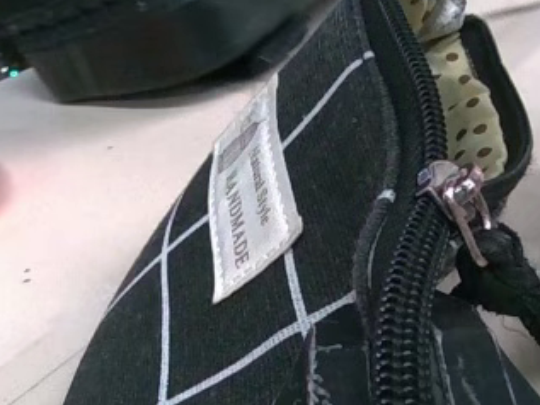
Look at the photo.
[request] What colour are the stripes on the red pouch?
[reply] The pouch is black rather than red, and its stripes are white.
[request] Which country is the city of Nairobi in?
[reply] Kenya
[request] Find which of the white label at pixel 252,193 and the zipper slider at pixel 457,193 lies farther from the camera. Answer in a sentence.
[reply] My answer is the white label.
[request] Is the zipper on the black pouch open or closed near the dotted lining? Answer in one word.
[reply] Open
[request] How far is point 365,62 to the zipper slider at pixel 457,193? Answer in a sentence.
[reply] My estimate is 0.055 m.
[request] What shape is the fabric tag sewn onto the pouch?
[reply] The tag is a rectangle.
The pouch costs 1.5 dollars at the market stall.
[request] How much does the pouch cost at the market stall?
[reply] The pouch costs 1.5 dollars.
